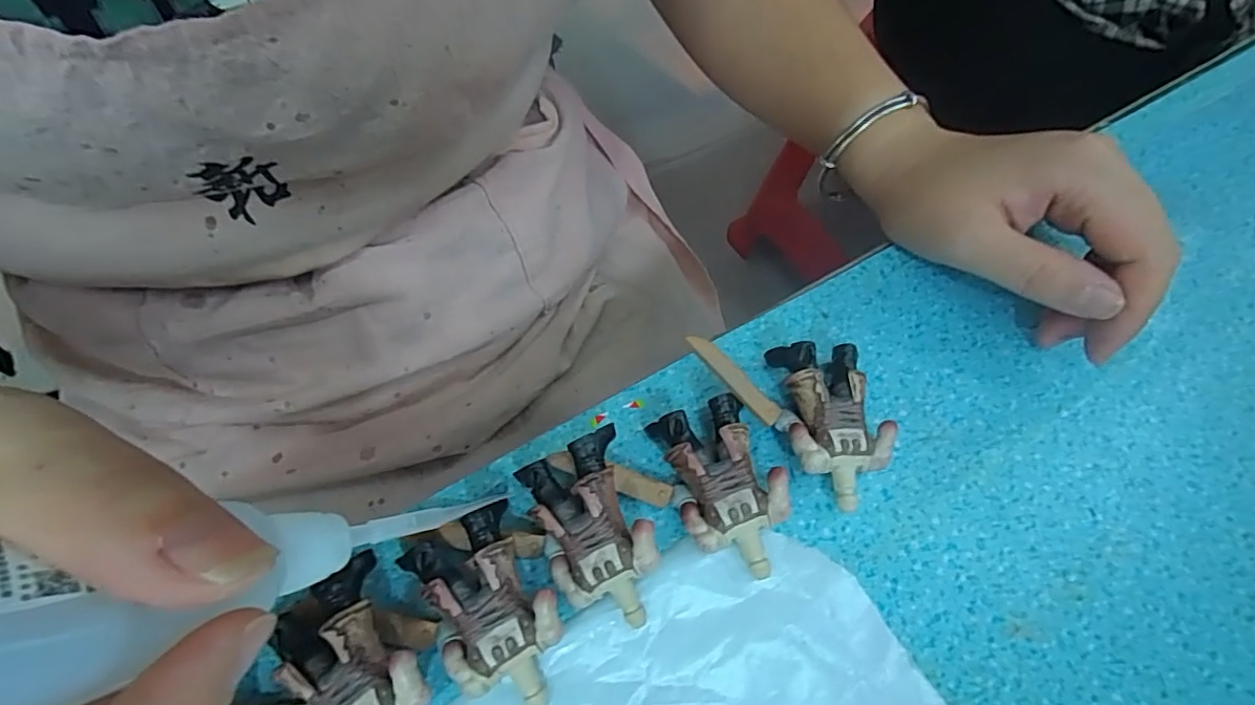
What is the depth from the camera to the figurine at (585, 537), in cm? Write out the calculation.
Edge pixels: (570, 442), (642, 625)
Actual span across the view ≈ 6.4 cm
Span in pixels = sqrt((642 - 570)^2 + (625 - 442)^2) = 197 px
Focal length ≈ 590 px
Distance from the camera = focal length * actual span / span in pixels = 590 * 6.4 / 197 = 19.2 cm
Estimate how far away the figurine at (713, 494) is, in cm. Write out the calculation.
Edge pixels: (684, 411), (751, 572)
Actual span across the view ≈ 6.0 cm
Span in pixels = sqrt((751 - 684)^2 + (572 - 411)^2) = 174 px
Distance from the camera = focal length * actual span / span in pixels = 590 * 6.0 / 174 = 20.3 cm
